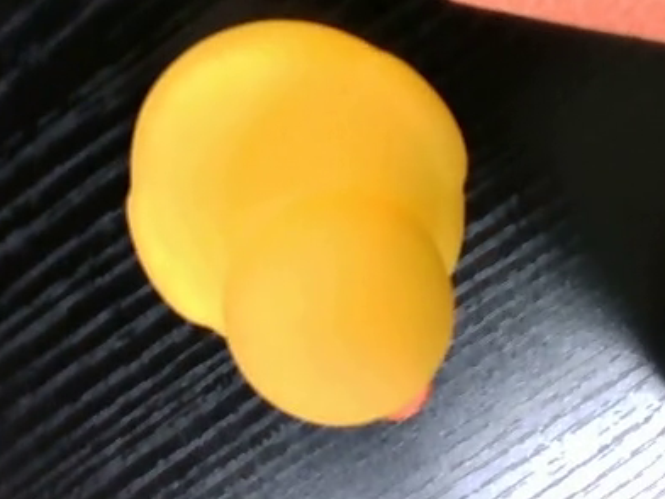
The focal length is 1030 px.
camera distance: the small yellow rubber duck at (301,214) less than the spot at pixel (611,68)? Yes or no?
yes
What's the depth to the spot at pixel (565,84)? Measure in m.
0.144 m
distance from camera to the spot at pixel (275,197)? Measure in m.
0.120 m
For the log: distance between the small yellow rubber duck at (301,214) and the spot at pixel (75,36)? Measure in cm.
4.3 cm
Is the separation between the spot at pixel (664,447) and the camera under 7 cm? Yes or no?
no
